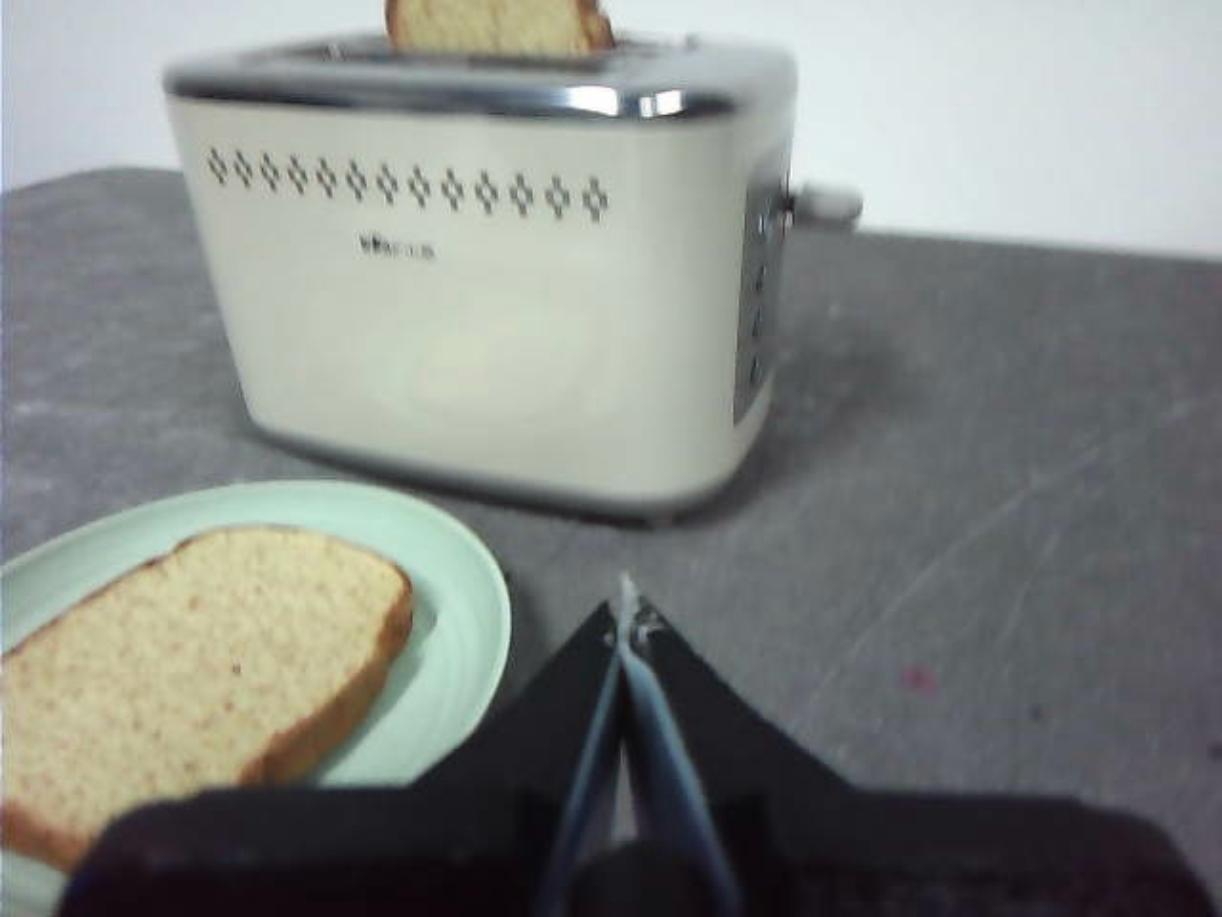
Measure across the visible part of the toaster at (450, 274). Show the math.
Real span ≈ 24.2 cm
Endpoints: (210, 272), (775, 279)
Span in pixels = √((775 - 210)² + (279 - 272)²) = 565 px
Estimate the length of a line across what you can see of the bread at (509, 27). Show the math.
Real span ≈ 10.3 cm
Endpoints: (388, 27), (610, 27)
Span in pixels = 610 - 388 = 222 px
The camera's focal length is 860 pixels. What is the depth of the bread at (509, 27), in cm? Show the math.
Distance from the camera = focal length · real span / span in pixels = 860 · 10.3 / 222 = 39.9 cm
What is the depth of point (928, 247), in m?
0.701
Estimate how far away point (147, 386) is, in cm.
49.6
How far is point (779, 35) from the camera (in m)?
0.697
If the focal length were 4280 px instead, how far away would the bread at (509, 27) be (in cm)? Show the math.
Distance from the camera = focal length · real span / span in pixels = 4280 · 10.3 / 222 = 198.6 cm
